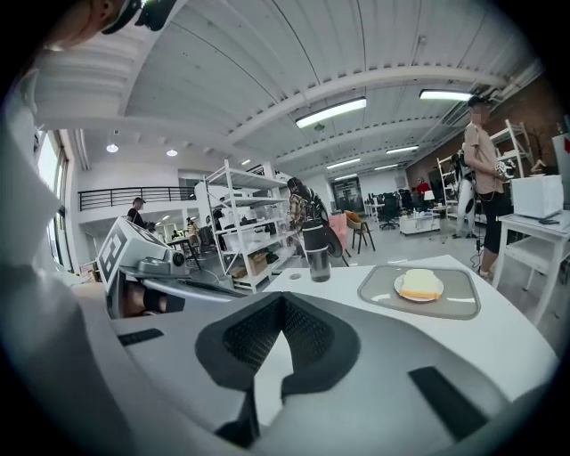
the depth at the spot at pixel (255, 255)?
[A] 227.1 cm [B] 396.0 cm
[A] 227.1 cm
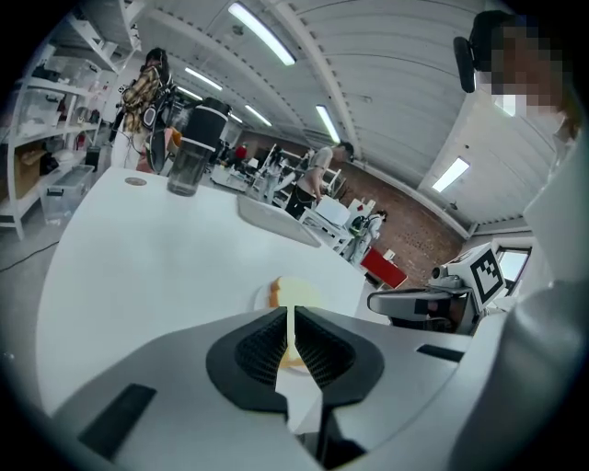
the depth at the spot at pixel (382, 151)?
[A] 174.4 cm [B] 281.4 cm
[B] 281.4 cm
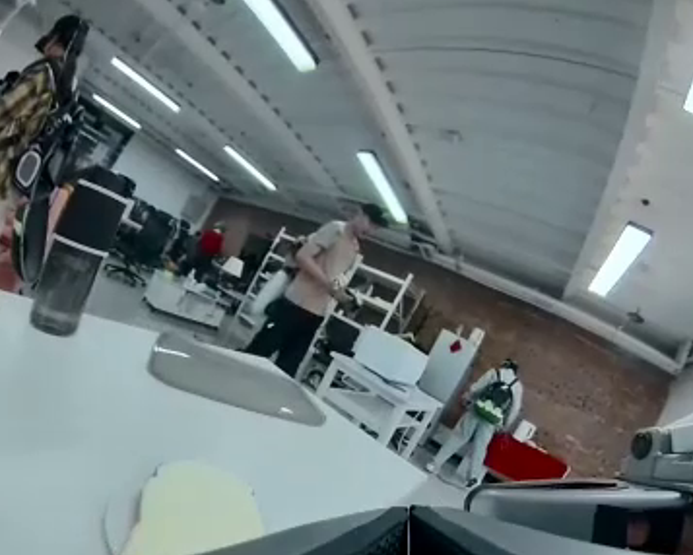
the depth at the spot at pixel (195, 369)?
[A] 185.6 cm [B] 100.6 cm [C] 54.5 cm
[C] 54.5 cm
